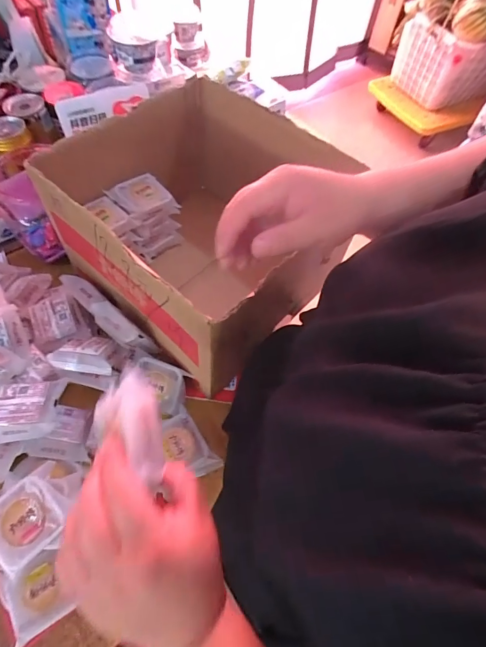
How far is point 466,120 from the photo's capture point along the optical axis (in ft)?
7.601

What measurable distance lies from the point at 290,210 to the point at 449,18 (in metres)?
2.502

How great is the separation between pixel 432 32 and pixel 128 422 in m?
2.765

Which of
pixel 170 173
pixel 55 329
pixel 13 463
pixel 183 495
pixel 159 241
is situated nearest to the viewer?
pixel 183 495

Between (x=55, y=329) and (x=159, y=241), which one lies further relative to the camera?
(x=159, y=241)

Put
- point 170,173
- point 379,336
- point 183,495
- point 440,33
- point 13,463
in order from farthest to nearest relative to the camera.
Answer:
point 440,33
point 170,173
point 13,463
point 183,495
point 379,336

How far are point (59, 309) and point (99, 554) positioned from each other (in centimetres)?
37.6

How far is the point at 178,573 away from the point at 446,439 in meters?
0.182

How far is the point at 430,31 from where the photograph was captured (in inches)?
83.09

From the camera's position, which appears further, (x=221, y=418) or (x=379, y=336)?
(x=221, y=418)

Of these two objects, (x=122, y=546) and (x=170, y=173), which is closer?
(x=122, y=546)

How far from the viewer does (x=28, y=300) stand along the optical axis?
0.552 metres

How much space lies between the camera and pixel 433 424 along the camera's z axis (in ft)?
0.563

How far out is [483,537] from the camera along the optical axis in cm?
13.5

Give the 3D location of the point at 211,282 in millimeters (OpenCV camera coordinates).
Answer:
(-56, -74, 651)

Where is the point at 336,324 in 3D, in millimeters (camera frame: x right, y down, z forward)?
(61, 0, 249)

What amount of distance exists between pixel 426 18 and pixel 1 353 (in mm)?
2765

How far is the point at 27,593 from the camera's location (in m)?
0.389

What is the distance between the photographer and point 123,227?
54.5cm

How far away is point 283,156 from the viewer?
58.8cm

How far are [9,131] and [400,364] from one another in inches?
26.01

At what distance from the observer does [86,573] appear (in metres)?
0.235

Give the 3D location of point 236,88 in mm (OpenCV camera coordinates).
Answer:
(-17, -608, 942)
